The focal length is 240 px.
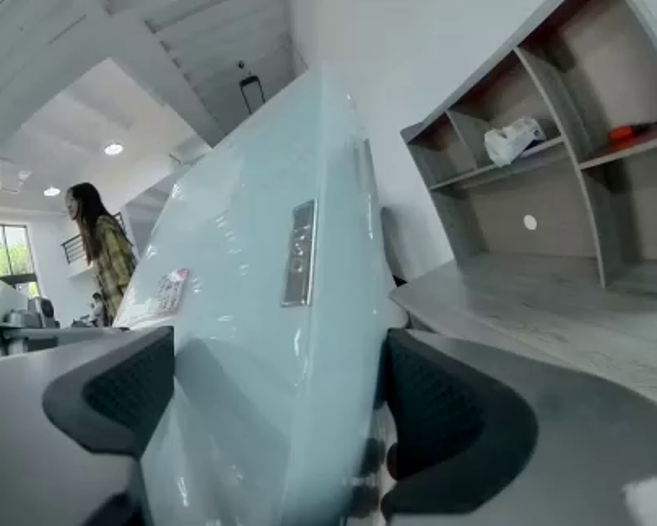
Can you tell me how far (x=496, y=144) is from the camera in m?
0.53

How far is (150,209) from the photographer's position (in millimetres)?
2987

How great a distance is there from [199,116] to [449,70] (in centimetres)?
253.0

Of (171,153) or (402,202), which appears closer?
(402,202)

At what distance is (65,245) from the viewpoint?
467.6 cm

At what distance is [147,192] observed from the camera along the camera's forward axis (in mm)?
3045

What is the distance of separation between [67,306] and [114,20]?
7.38m

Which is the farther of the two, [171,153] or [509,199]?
[171,153]

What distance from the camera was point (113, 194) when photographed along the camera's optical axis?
14.156 ft

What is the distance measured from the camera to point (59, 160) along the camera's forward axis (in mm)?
3176

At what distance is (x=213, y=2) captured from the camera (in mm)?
1010

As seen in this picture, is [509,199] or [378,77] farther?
[378,77]

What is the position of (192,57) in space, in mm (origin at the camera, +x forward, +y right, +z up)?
(1418, -1109, 1722)

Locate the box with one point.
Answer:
(267,337)

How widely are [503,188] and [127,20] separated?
2.15 meters

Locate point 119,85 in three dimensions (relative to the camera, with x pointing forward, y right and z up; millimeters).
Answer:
(2521, -3490, 2913)

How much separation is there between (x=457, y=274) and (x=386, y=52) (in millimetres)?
1020

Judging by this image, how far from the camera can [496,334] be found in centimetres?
56.3
